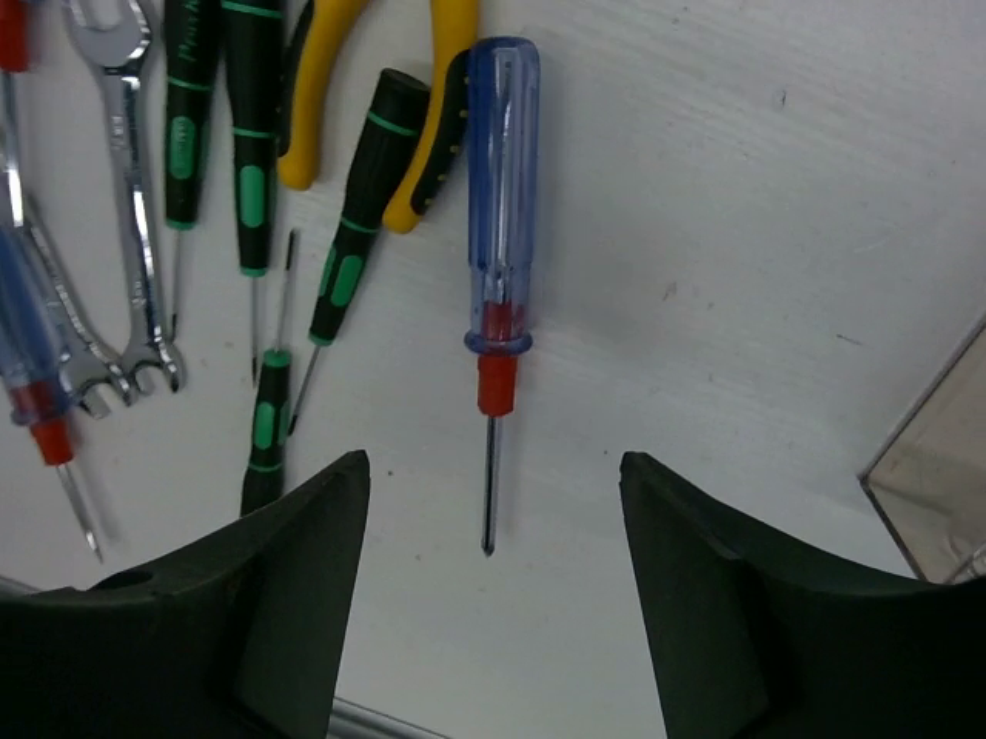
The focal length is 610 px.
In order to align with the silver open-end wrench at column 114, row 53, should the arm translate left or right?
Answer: Left, I think.
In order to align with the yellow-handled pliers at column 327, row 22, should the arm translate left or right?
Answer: Left, I think.
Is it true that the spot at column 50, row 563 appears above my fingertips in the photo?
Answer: No.
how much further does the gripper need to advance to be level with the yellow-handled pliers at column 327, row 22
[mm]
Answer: Estimated 111 mm.
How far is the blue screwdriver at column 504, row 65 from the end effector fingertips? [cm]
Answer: Roughly 11.3 cm.
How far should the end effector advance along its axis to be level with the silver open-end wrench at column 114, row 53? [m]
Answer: Estimated 0.129 m.
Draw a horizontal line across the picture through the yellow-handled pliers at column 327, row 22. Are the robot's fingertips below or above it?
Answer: The robot's fingertips appear below the yellow-handled pliers at column 327, row 22 in the picture.
